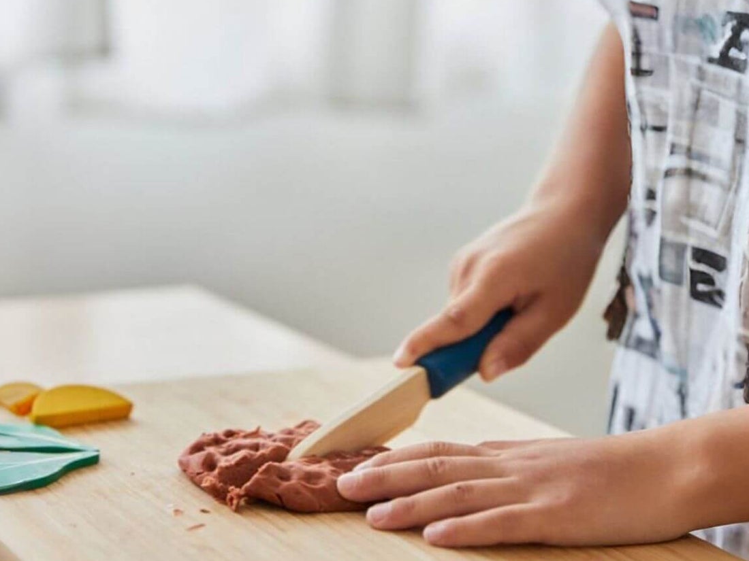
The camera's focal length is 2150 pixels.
<question>Taking depth into account, what's the distance between the wooden toy knife located at column 402, row 397 and the brown dough located at column 270, row 470? No need to be exact. Tell me briefly.</question>
<answer>Close to 8 centimeters.</answer>
<question>Guess how far the yellow toy vegetable slice located at column 77, row 406 is from the lens. No need to be exact. Tell me briefly.</question>
<answer>It's about 103 centimeters away.</answer>
<question>Find which of the brown dough and the spot at pixel column 38, row 156 lies farther from the camera. Tell me briefly.</question>
<answer>My answer is the spot at pixel column 38, row 156.</answer>
<question>Tell me if the wooden toy knife is nearer to the camera than 200 centimeters. Write 1 for yes and 0 for no.</question>
<answer>1</answer>
<question>Compute the depth of the spot at pixel column 686, row 69 in camera coordinates. No need to be exact. Tell me briefly.</question>
<answer>Approximately 101 centimeters.</answer>
